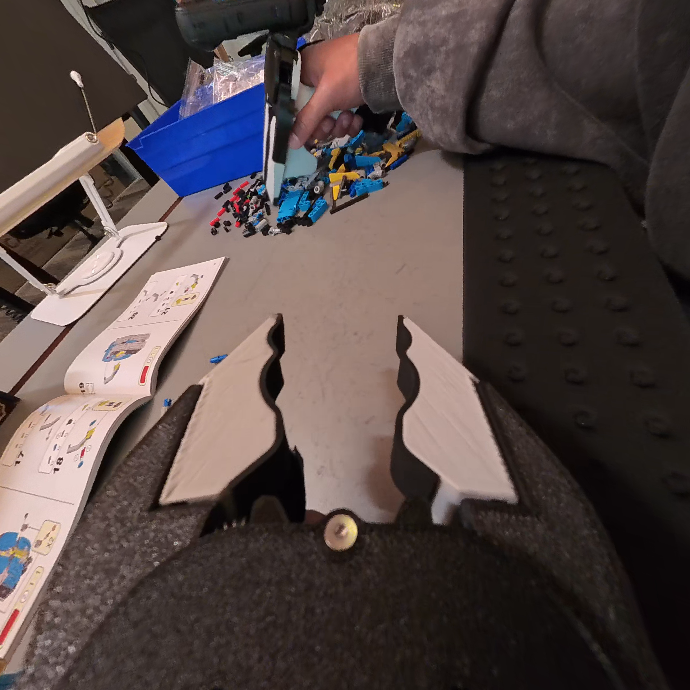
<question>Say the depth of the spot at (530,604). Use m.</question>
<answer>Roughly 0.043 m.</answer>
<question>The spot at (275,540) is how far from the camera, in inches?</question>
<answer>Roughly 2.0 in.</answer>
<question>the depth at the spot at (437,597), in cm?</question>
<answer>Roughly 4.4 cm.</answer>
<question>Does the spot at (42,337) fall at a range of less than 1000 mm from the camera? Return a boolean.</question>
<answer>True</answer>
